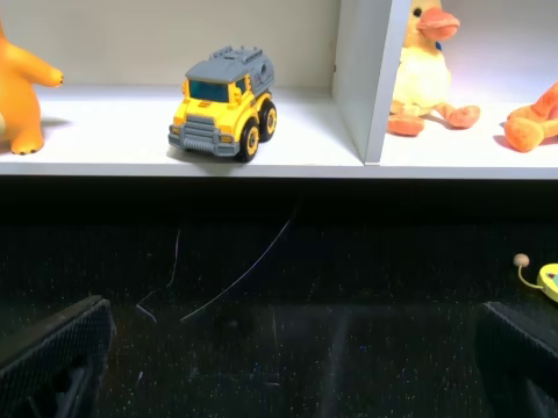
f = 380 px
Measured from the camera, pixel (413, 297) is 309 millimeters away.
Pixel (477, 43) and pixel (413, 297) sit about 277 millimeters from each other.
The direct distance between pixel (23, 192) and pixel (164, 283) works out to 233 millimeters.
Pixel (54, 331) appears at a camera distance of 78 millimeters.
Ranking pixel (257, 236) and pixel (115, 170) by depth, the farther comes out as pixel (257, 236).
The distance between the camera and pixel (23, 192) comes out to 414 millimeters.
From pixel (54, 331) to pixel (115, 170) it is 233 millimeters.
